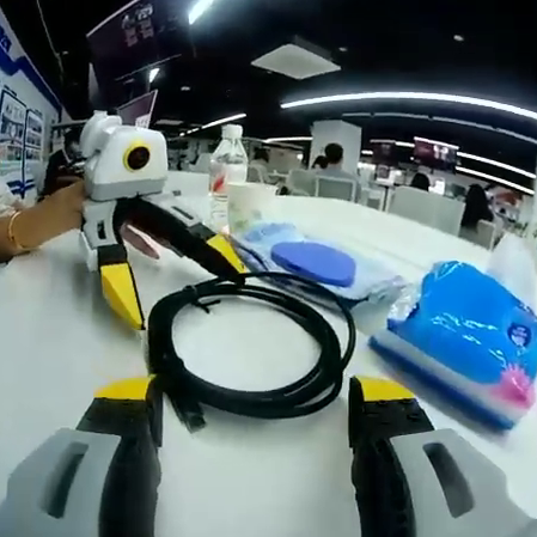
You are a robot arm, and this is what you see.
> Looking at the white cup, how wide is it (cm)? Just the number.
5.9
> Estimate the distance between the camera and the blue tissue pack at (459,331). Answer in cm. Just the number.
11.0
